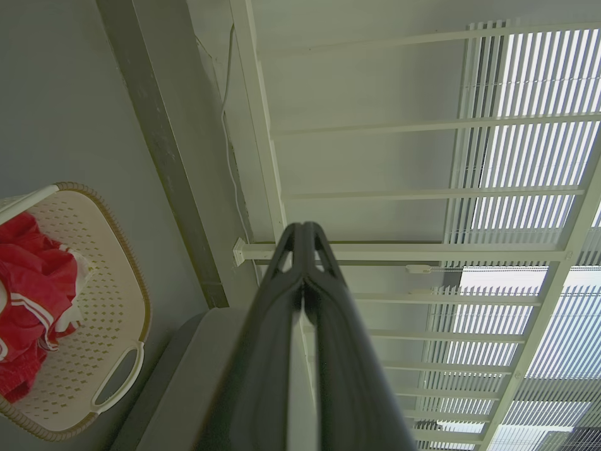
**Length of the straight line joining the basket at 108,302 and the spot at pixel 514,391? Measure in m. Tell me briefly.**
I'd say 1.45 m.

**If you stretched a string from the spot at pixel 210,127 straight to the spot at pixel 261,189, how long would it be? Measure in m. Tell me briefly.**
It comes to 0.33 m.

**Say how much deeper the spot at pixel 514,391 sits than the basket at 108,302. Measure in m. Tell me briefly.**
Around 0.71 m, I think.

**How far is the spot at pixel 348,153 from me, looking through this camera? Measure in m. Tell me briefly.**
The camera is 1.04 m from the spot at pixel 348,153.

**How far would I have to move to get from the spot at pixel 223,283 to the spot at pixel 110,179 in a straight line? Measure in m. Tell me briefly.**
~0.45 m

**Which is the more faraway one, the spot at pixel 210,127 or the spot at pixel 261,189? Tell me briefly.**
The spot at pixel 261,189 is farther.

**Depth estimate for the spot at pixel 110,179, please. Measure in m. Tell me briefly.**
About 0.58 m from the camera.

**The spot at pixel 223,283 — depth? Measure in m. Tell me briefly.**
Estimated at 0.92 m.

